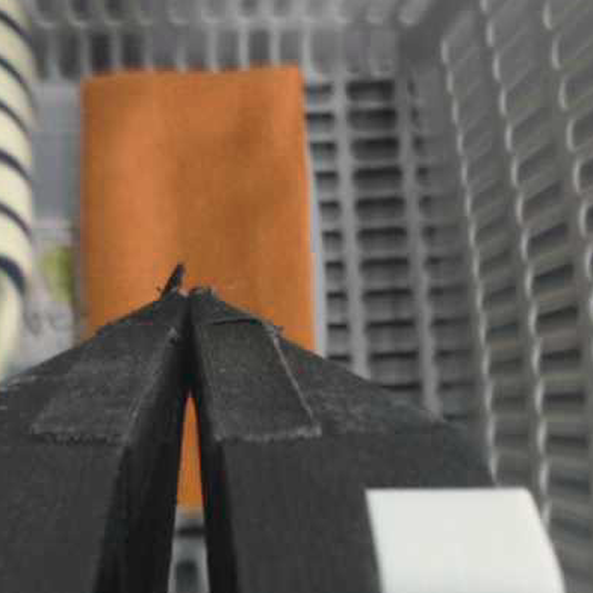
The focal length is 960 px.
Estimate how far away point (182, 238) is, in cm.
33.1
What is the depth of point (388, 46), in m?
0.450
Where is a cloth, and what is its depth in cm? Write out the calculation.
Pixel: (194, 171)
Opposite edges: (80, 213), (309, 207)
Size in the image = sqrt((309 - 80)^2 + (213 - 207)^2) = 229 px
Actual size: about 8.0 cm
Depth = focal length * actual size / size in the image = 960 * 8.0 / 229 = 33.5 cm
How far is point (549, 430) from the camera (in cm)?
34.0
